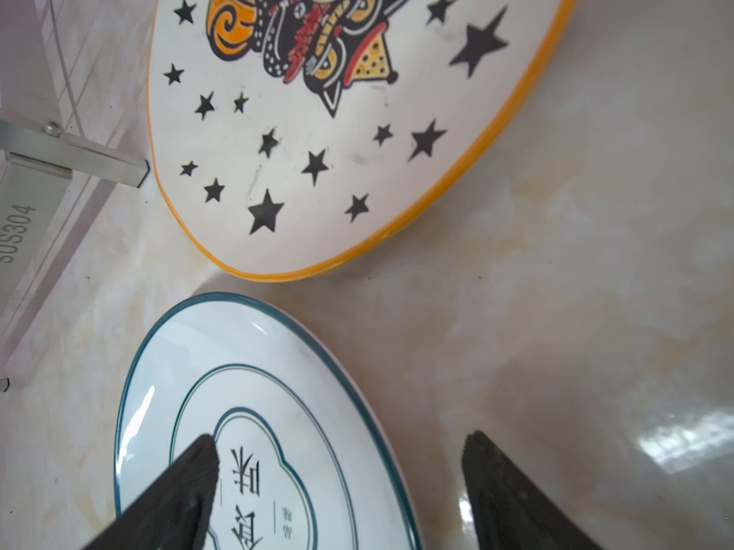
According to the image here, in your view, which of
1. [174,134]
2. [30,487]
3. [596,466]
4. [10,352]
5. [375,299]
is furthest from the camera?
[10,352]

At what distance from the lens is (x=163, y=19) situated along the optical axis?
175 millimetres

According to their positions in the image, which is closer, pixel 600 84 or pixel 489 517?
pixel 489 517

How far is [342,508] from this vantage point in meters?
0.135

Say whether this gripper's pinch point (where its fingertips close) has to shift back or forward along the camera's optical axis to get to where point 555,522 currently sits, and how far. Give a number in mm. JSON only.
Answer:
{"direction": "back", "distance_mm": 31}

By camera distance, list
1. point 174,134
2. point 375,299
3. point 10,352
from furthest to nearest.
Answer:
point 10,352 → point 174,134 → point 375,299

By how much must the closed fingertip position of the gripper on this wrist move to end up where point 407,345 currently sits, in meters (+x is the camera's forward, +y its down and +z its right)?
(0.034, -0.024, 0.026)

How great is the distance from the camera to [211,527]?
6.83 inches

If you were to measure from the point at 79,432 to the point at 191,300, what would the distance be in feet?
0.760

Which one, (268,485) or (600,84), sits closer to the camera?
(600,84)

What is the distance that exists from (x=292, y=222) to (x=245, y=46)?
0.339ft

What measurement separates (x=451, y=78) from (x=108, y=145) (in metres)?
0.291

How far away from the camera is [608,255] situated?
0.333ft

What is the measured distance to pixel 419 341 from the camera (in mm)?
125

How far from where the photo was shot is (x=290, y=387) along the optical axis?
0.146 meters

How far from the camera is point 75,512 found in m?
0.254

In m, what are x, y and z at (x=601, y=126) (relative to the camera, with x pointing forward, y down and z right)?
(0.104, -0.043, 0.072)

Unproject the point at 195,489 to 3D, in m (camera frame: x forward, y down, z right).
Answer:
(0.079, 0.054, -0.047)

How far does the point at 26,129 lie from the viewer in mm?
157

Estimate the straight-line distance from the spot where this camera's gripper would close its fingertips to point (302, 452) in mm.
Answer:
64

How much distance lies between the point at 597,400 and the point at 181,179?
8.18 inches

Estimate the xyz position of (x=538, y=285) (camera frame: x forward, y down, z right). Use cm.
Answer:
(10.9, 0.3, 5.6)

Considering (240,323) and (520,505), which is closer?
(520,505)

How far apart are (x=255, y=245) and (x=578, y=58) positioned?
0.445 ft

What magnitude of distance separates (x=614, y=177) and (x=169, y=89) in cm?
22.3

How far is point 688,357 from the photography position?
9.4cm

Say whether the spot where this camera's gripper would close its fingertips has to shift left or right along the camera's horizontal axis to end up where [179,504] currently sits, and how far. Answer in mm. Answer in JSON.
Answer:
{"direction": "left", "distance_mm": 36}
